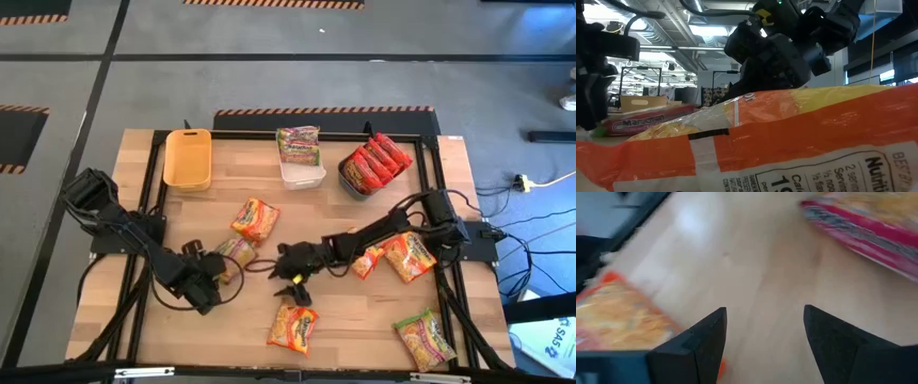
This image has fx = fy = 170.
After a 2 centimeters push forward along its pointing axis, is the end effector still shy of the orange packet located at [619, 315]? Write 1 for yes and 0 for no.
0

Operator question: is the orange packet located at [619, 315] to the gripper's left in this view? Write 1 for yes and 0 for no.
1

